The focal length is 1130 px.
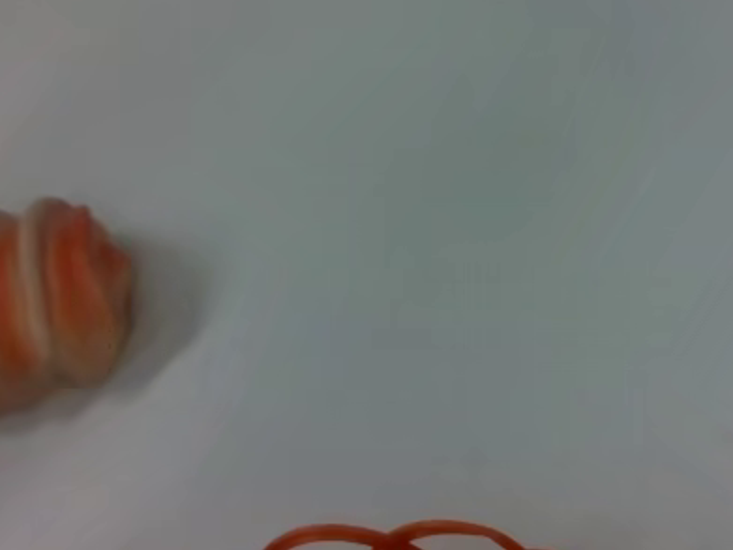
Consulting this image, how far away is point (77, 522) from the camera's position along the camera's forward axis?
1.120ft

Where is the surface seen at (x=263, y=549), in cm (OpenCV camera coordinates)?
(-2.8, 7.5, 31.7)

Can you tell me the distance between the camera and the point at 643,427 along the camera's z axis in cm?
29.6

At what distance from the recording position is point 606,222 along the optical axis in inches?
12.99

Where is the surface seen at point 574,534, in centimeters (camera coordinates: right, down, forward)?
(5.3, 6.6, 28.8)

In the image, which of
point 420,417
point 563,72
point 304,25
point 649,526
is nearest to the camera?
point 649,526

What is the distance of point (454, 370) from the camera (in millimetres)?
323

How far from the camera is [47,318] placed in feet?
1.129

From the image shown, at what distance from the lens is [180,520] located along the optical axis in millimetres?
330

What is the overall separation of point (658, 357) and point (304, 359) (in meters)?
0.105

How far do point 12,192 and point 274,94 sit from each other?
0.103 meters

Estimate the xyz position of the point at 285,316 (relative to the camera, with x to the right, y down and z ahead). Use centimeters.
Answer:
(-2.5, 1.3, 35.3)

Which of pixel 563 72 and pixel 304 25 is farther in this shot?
pixel 304 25

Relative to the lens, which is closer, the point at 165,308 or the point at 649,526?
the point at 649,526

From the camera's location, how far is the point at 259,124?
1.305 feet

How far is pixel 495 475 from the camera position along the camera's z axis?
303 mm

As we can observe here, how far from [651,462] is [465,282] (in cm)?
7.9

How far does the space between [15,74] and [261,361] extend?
183 mm

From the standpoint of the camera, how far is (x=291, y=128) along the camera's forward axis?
0.392m

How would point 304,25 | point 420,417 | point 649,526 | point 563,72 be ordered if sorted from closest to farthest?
1. point 649,526
2. point 420,417
3. point 563,72
4. point 304,25

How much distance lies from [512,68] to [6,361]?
18.2 centimetres

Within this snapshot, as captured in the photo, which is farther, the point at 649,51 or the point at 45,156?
the point at 45,156

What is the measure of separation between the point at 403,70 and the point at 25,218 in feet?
0.433
